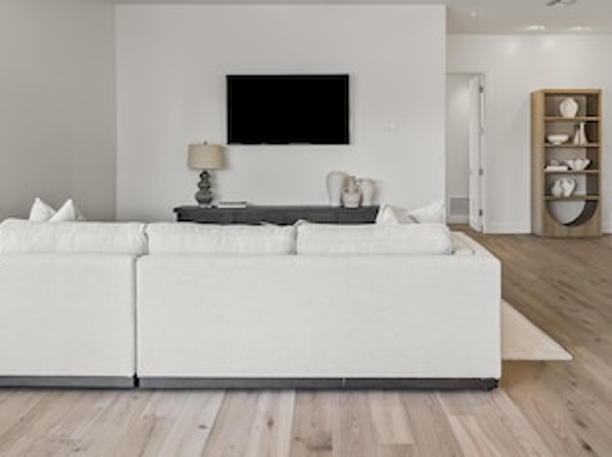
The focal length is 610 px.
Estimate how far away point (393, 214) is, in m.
3.289
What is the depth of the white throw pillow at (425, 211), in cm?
334.2
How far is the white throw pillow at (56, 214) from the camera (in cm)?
350.2
